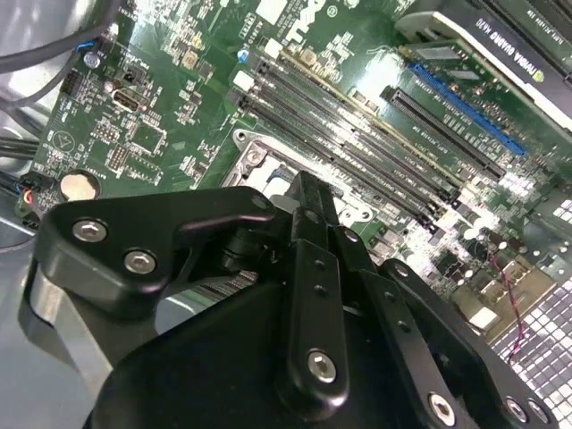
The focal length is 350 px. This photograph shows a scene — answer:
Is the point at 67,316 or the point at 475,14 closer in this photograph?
the point at 67,316

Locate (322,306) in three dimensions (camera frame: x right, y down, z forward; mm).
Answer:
(8, 21, 78)

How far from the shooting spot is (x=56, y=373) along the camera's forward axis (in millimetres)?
281

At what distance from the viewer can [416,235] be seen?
244mm

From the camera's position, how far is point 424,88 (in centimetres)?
20.4

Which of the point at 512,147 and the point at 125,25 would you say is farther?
the point at 512,147

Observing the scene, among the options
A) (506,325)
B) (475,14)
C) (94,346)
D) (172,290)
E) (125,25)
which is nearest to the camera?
(94,346)

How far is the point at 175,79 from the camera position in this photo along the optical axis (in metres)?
0.195

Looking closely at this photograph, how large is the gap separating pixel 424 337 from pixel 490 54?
0.107 meters

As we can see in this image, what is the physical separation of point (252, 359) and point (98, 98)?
0.188 metres

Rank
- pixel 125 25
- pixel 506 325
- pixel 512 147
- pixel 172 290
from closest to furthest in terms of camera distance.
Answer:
pixel 172 290, pixel 125 25, pixel 512 147, pixel 506 325

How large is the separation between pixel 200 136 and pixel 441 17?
13.7 centimetres

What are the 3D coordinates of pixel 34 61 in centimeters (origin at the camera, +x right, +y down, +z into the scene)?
(-10.5, -6.4, 14.7)

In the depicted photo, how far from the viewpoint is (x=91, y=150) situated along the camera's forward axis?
0.209 m

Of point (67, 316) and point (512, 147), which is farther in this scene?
point (512, 147)

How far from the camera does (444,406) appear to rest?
2.60 inches

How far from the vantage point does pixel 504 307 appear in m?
0.243

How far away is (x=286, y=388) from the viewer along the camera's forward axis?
0.197 feet

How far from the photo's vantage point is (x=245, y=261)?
0.361ft

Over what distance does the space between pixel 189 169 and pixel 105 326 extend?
0.523ft

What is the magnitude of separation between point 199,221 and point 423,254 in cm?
20.1

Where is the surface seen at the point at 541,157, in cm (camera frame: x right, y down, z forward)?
(14.4, -3.1, 19.7)

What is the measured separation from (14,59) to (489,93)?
200mm
